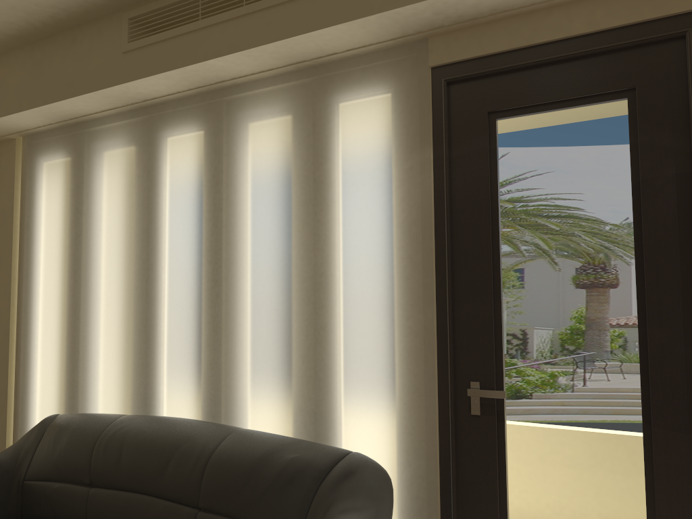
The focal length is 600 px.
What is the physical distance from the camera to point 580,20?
2.25 m

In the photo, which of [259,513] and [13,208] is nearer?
[259,513]

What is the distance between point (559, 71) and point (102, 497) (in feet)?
8.81

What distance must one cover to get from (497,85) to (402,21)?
46cm

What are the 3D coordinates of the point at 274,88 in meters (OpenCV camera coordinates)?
(-0.35, -0.84, 2.95)

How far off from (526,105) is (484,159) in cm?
26

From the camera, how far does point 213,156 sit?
3116 mm

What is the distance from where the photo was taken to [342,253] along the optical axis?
270 cm

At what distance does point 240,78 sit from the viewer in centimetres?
301

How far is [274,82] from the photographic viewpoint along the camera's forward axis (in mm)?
2952

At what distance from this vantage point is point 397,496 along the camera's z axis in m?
2.50

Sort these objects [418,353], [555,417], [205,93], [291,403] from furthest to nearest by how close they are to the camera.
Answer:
[205,93] > [291,403] > [418,353] > [555,417]

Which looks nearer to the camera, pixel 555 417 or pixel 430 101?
pixel 555 417

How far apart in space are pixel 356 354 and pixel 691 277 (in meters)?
1.33

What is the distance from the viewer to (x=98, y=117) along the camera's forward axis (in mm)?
3593

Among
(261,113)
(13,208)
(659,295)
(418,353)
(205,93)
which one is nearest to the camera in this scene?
(659,295)

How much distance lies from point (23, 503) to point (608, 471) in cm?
275

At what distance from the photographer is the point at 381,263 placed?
2.60 meters

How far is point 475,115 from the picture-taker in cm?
248

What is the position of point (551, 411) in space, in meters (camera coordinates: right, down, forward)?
(0.78, 0.58, 2.29)

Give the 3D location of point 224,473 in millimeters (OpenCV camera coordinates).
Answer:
(-497, 872, 2443)

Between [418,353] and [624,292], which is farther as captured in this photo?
[418,353]

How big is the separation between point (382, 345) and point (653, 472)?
43.4 inches
